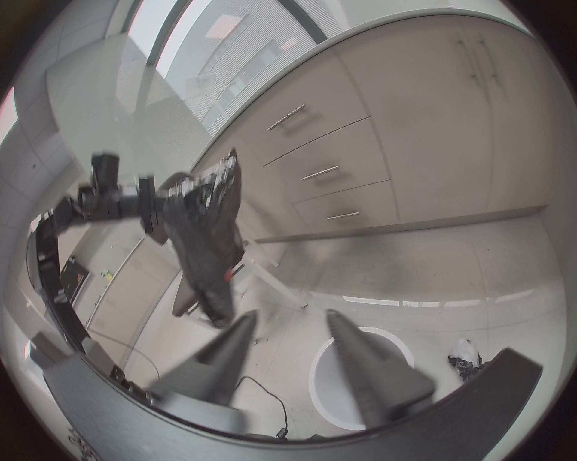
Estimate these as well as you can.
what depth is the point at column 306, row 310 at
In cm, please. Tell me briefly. Roughly 68.3 centimeters from the viewpoint.
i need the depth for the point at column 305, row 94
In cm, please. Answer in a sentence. The camera is 36.2 centimeters from the point at column 305, row 94.
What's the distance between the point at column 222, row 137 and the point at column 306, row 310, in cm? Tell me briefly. roughly 86.8 centimeters
